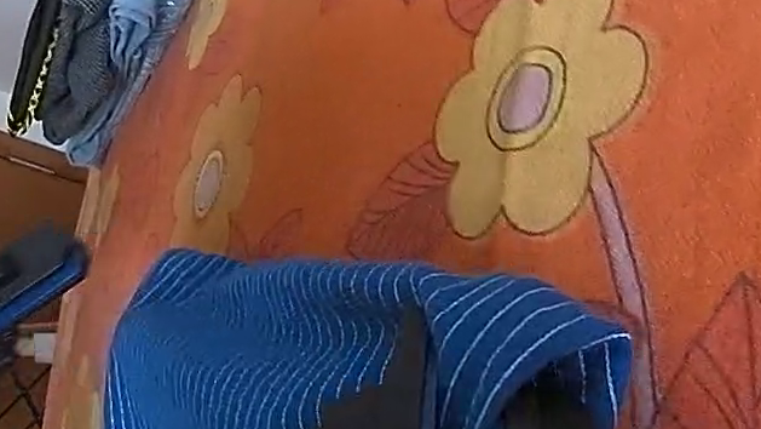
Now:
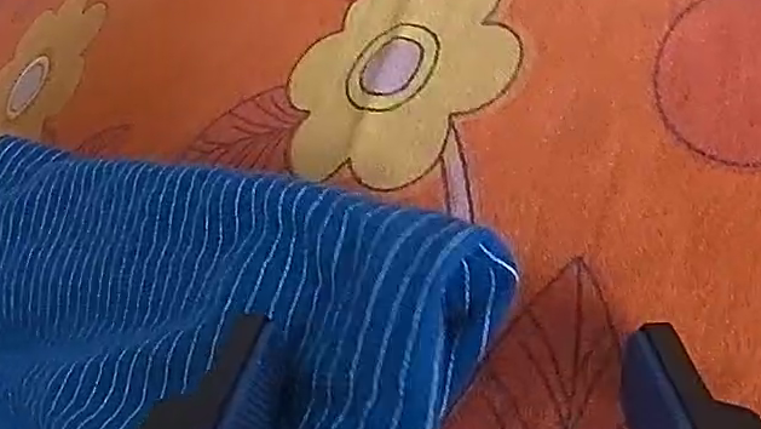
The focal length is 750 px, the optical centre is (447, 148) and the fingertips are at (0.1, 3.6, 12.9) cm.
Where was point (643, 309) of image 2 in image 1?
out of view
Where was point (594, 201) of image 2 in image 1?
[748, 208]
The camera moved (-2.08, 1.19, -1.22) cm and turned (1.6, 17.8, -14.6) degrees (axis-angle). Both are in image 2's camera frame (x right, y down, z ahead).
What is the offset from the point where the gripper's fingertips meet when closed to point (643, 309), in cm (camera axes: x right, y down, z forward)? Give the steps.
In image 1: out of view, so can't triangulate
Depth by eye ≈ 13.1 cm
Right of the camera ≈ 3.6 cm
Down from the camera ≈ 2.9 cm
From the fingertips = (right, down, depth) - fingertips = (3.6, 2.9, 13.1) - (0.1, 3.6, 12.9) = (3.5, -0.7, 0.2) cm
Between the fingers? maybe
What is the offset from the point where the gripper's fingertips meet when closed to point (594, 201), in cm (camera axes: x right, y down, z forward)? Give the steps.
In image 1: (748, 208)
Lens distortion: too large to triangulate
Depth by eye ≈ 14.7 cm
Right of the camera = (x - centre x) × depth / focal length = (594 - 447) × 14.7 / 750 = 2.9 cm
Down from the camera = (y - centre y) × depth / focal length = (201 - 148) × 14.7 / 750 = 1.0 cm
From the fingertips = (right, down, depth) - fingertips = (2.9, 1.0, 14.7) - (0.1, 3.6, 12.9) = (2.8, -2.6, 1.8) cm
Between the fingers? no
